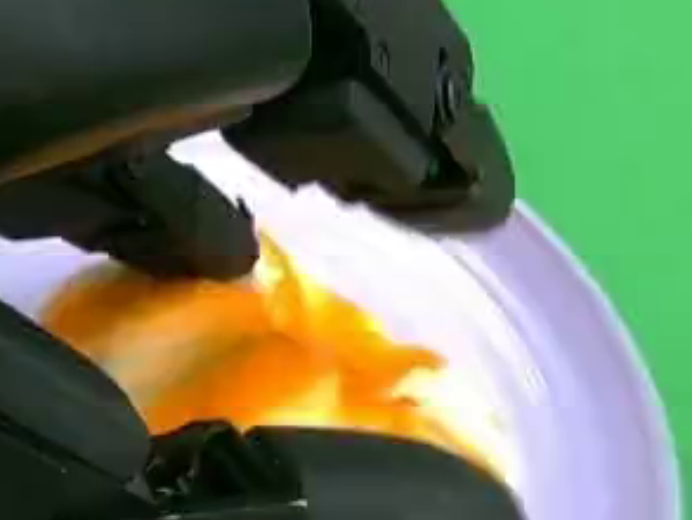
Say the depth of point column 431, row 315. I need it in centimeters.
Point column 431, row 315 sits about 26.2 centimeters away.
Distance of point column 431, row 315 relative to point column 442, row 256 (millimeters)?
Roughly 21 millimeters.
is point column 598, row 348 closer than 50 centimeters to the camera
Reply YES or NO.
YES
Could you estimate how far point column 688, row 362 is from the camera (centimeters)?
30.0 centimeters or so.
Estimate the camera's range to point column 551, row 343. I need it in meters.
Looks like 0.260 meters.
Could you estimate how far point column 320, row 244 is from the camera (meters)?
0.264 meters or so.
